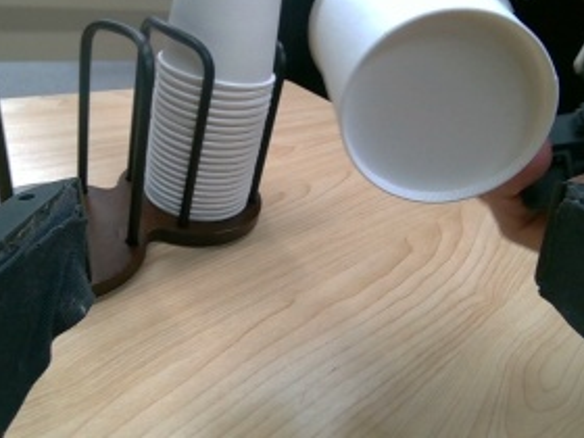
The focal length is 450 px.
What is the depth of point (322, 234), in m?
0.35
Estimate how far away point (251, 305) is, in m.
0.27
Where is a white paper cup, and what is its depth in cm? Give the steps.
Position in the image: (436, 67)
Opposite edges: (336, 107), (534, 36)
Size in the image = √((534 - 336)² + (107 - 36)²) = 210 px
True size ≈ 4.9 cm
Distance from the camera = focal length · true size / size in the image = 450 · 4.9 / 210 = 10.5 cm
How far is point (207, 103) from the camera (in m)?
0.26
